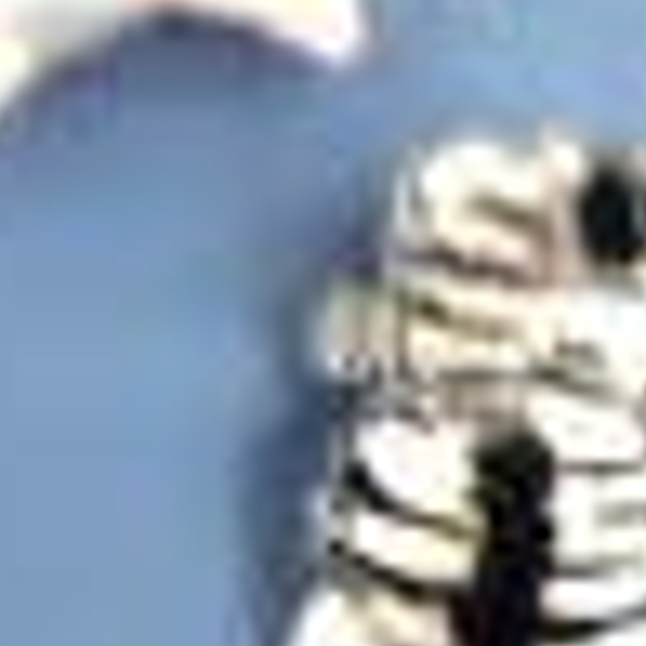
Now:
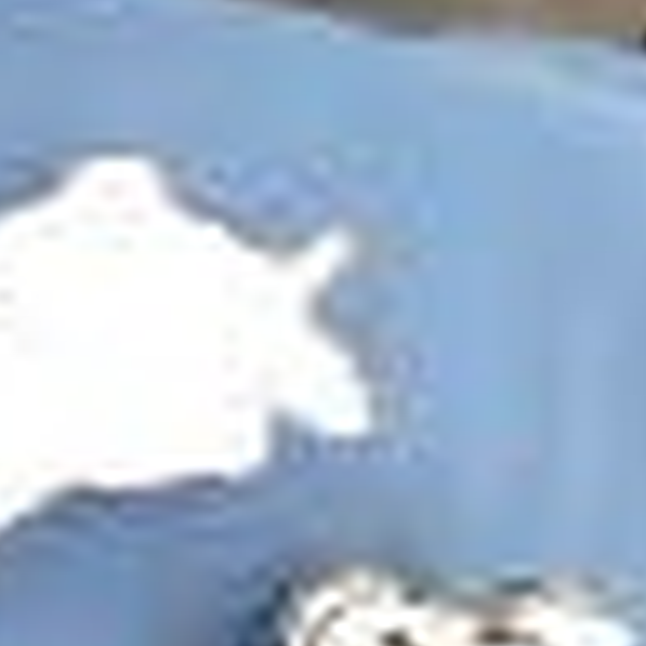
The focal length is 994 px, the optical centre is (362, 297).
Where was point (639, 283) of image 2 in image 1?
out of view
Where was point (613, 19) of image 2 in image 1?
out of view
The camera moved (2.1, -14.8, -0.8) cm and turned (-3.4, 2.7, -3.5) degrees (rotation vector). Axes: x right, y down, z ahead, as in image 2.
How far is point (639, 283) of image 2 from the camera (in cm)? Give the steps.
Match in image 1: out of view, so can't triangulate
Estimated depth ≈ 41.1 cm
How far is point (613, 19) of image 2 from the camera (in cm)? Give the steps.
Match in image 1: out of view, so can't triangulate
Estimated depth ≈ 140.0 cm
